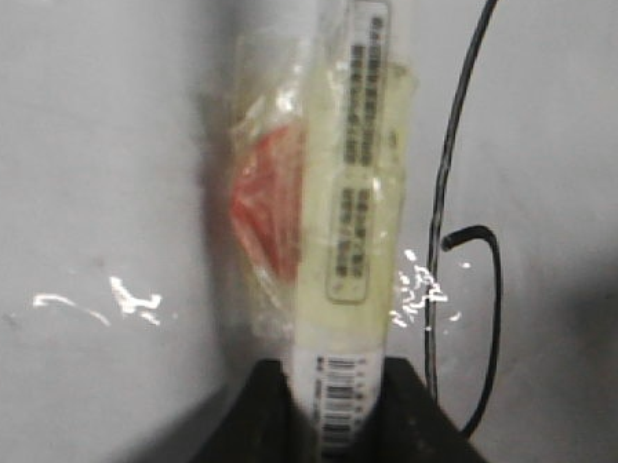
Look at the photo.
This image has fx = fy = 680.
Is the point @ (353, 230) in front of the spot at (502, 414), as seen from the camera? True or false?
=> true
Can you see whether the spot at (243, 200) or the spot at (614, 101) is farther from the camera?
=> the spot at (614, 101)
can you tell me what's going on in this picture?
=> a long pale yellow and white object with dark printing runs down the middle, with its lower end by the dark gripper. behind it there's a crinkly clear wrapper with a red patch, and a thin black cord or wire lies to the right on a greyish surface. the whole shot is a bit blurry, with some bright glare spots.
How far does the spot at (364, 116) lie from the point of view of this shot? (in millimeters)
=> 97 mm
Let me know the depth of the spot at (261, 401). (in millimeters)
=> 96 mm
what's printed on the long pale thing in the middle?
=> it has blocks of dark, blurry printing inside rounded outlines, plus some dark bands near the bottom end.
